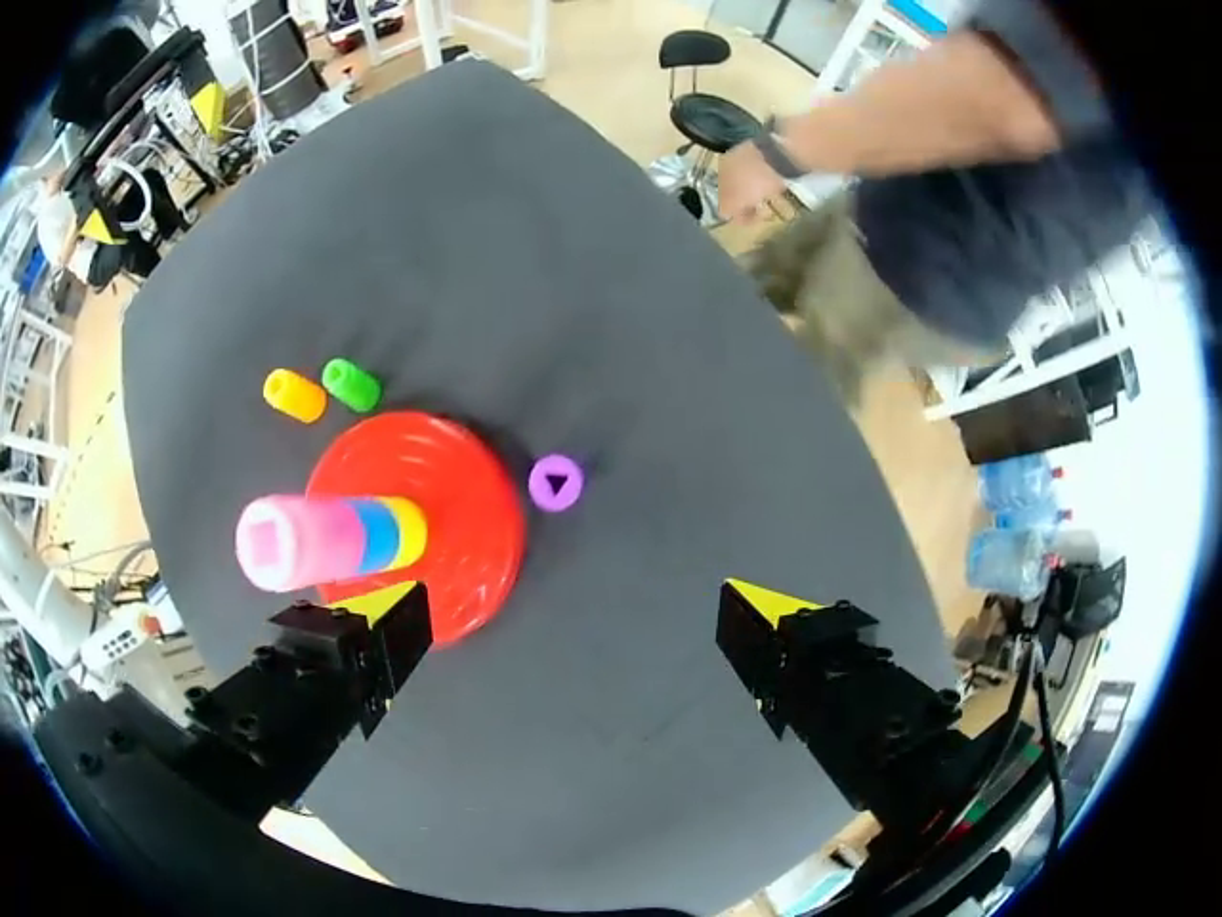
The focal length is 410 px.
<question>State whether the purple cylinder at [556, 484] lies to the right or left of the pink cylinder at [296, 541] as seen in the image.
A. left
B. right</question>
<answer>B.</answer>
<question>In camera depth, does carrying the purple cylinder at [556, 484] to the pink cylinder at [296, 541] take it farther from the lens or closer to the lens?
A. closer
B. farther</question>
<answer>A.</answer>
<question>Is the purple cylinder at [556, 484] less than 17 millimetres wide from edge to edge?
A. Yes
B. No</question>
<answer>B.</answer>
